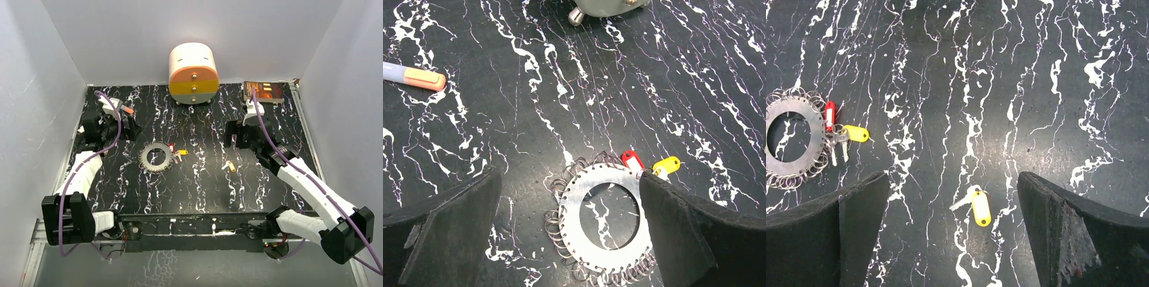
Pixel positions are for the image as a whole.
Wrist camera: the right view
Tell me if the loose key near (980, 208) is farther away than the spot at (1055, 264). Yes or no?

yes

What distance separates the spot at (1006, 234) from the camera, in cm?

roughly 31.9 cm

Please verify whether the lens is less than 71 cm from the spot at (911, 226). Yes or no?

yes

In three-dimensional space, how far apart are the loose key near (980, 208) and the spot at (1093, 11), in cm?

roughly 33.3 cm

